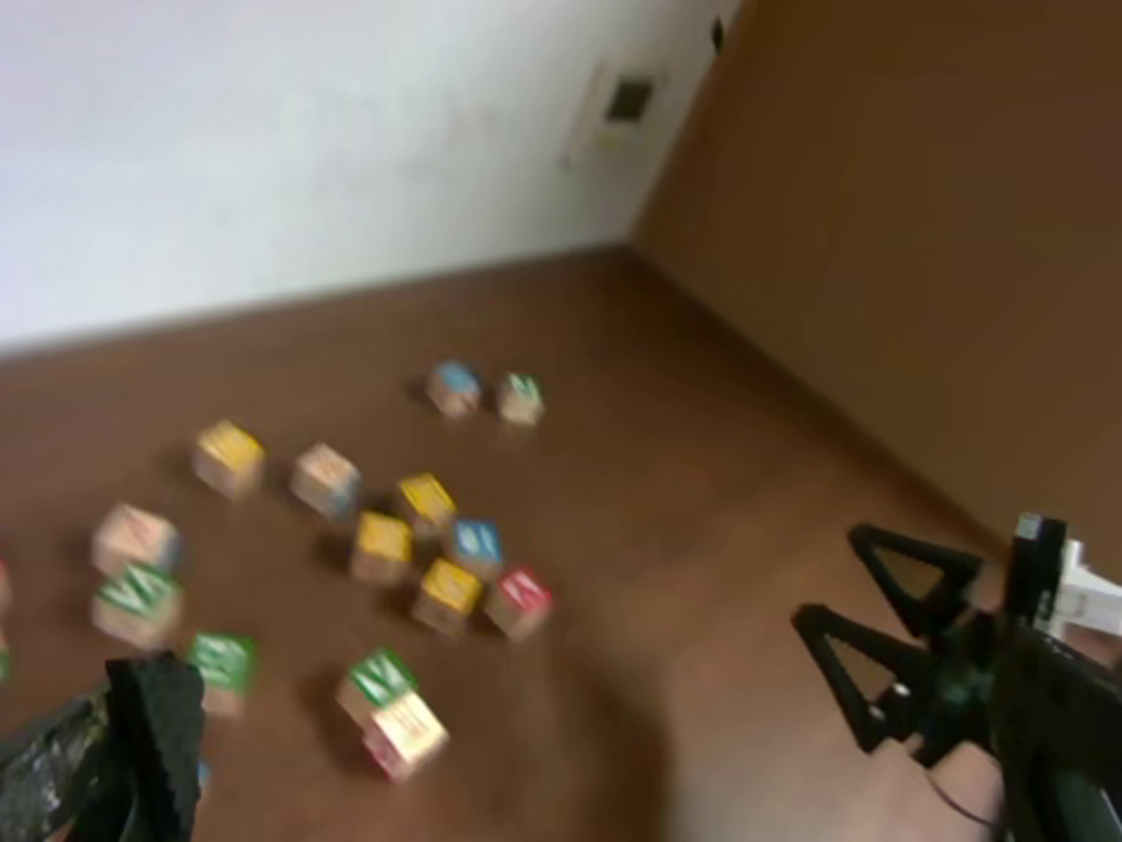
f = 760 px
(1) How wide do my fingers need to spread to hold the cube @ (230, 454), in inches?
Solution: 2.0 in
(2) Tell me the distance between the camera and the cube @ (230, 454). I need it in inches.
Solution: 20.8 in
